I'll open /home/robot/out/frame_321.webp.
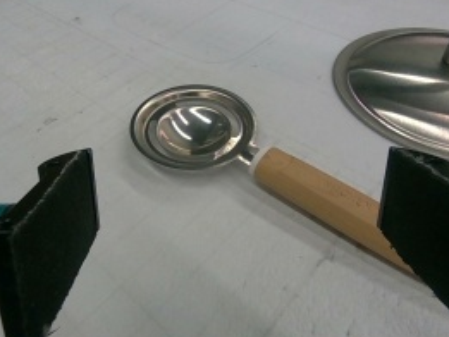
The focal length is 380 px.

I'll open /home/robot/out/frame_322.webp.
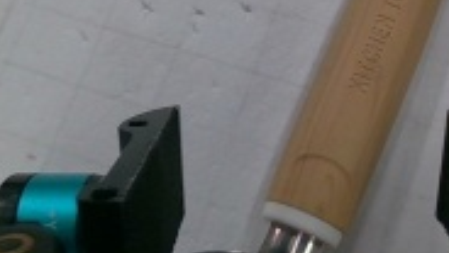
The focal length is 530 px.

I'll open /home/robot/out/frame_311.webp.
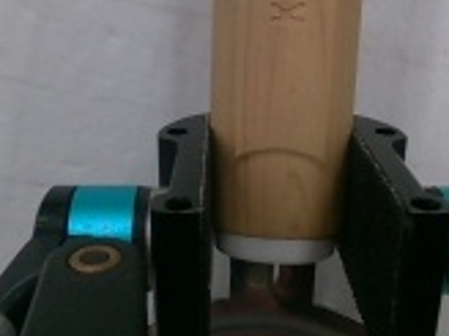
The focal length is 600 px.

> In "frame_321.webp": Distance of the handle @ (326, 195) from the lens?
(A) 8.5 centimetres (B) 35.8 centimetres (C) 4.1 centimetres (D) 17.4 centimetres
(D)
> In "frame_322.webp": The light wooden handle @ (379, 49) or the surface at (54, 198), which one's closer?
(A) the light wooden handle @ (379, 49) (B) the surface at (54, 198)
(B)
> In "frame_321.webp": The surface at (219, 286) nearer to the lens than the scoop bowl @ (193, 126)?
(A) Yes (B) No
(A)
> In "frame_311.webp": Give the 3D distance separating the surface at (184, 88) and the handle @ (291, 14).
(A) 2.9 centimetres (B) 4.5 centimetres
(B)
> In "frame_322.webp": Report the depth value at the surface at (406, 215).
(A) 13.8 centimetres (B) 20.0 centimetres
(A)
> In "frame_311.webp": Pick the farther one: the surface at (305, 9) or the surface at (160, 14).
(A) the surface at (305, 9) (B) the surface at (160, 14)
(B)
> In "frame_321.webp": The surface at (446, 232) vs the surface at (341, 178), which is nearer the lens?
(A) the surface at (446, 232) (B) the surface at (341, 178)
(A)
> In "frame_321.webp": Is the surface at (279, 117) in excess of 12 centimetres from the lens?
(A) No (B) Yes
(B)
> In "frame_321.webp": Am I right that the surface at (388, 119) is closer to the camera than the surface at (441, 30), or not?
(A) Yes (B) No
(A)
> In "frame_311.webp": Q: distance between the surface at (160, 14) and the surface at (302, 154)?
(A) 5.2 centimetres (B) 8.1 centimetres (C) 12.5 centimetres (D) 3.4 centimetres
(A)
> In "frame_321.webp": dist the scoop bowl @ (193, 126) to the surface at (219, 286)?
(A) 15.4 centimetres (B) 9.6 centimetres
(B)
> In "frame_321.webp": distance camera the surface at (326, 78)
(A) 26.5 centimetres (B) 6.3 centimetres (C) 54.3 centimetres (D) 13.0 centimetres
(A)
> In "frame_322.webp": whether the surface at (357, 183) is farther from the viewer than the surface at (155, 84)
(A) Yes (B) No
(B)
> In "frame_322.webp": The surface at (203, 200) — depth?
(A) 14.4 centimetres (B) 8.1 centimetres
(A)
